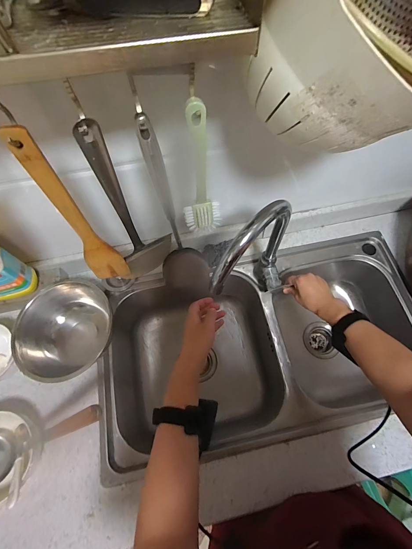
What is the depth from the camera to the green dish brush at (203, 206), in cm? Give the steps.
Edge pixels: (199, 97), (199, 232)
True size across the line of sight ≈ 18.0 cm
Size in pixels = 232 − 97 = 135 px
Focal length ≈ 280 px
Depth = focal length × true size / size in pixels = 280 × 18.0 / 135 = 37.3 cm
